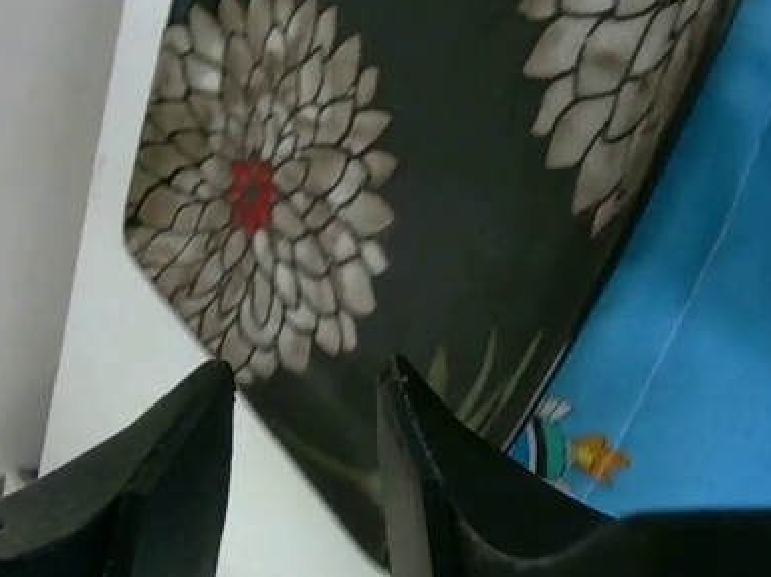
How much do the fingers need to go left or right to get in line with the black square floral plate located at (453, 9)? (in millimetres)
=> It's 37 mm to the right.
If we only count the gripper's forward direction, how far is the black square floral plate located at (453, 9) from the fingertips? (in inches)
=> I'd say 4.2 in.
